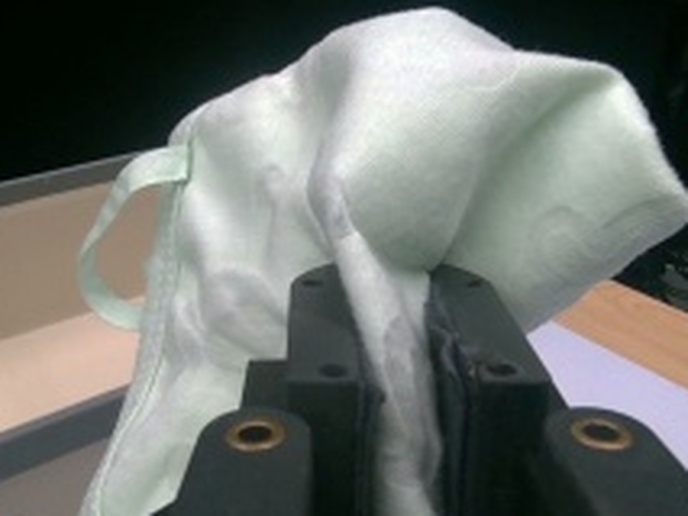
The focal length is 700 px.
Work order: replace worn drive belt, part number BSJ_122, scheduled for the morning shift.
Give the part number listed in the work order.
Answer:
BSJ_122
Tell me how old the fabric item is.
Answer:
Can't tell from the photo.
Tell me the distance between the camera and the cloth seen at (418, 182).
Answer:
9.3 cm
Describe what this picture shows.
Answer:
A black gripper is holding up a pale green cloth with a small hanging loop, with a dark background and some light brown surfaces behind it.
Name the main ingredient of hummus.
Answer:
Chickpeas.
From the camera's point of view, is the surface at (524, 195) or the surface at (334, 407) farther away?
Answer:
the surface at (524, 195)
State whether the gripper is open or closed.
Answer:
Closed on a cloth.
